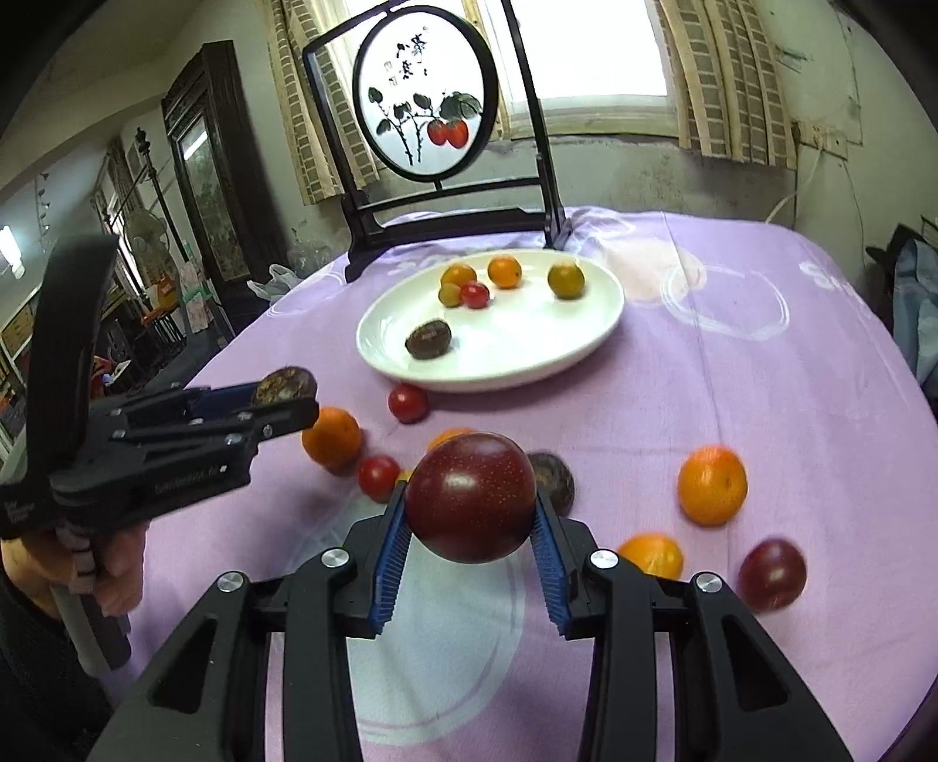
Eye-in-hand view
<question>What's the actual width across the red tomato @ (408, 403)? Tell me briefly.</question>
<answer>Close to 3.2cm.</answer>
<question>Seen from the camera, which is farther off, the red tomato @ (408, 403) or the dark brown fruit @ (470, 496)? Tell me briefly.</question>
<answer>The red tomato, by depth.</answer>
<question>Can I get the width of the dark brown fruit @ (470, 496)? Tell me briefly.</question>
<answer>It's about 4.0cm across.</answer>
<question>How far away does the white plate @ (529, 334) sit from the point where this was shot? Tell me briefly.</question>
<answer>Roughly 32.2cm.</answer>
